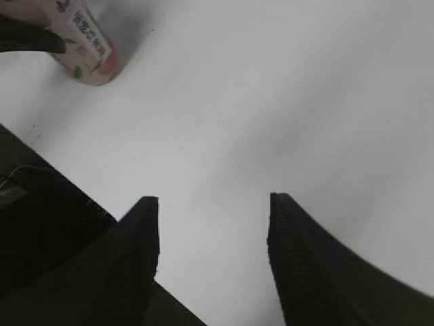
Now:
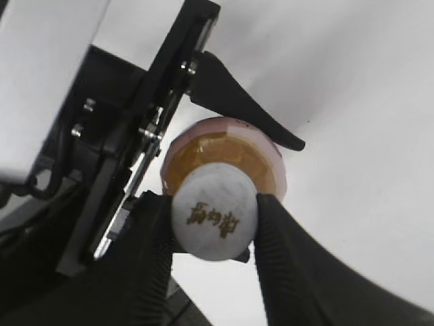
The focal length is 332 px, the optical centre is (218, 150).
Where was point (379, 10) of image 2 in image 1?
out of view
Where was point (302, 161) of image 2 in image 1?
[154, 62]
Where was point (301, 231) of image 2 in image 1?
on the gripper
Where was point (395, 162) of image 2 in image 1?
[221, 52]
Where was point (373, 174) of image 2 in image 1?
[208, 63]
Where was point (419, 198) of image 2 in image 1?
[243, 75]
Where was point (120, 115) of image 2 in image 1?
out of view
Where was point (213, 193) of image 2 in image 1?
out of view
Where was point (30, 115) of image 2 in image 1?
out of view
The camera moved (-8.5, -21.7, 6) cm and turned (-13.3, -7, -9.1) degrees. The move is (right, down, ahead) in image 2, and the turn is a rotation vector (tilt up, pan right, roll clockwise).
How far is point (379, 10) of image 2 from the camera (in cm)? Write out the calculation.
Match in image 1: out of view, so can't triangulate
Estimated depth ≈ 29.3 cm
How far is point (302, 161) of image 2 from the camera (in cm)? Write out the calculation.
Match in image 1: (154, 62)
Lens distortion: small
Corrected for the turn = (154, 62) rotated by (13.3, 7, 9.1) degrees = (213, -32)
Parallax in y = -32 - 161 = -193 px
Pixels from centre = -32 - 150 = -182 px
Depth = (focal length · move down - pixels from centre · move ahead) / parallax = (332 · (-21.7) - (-182) · 6) / (-193) = (-7204.4 - (-1092)) / (-193) = -6112.4 / (-193) = 31.7 cm
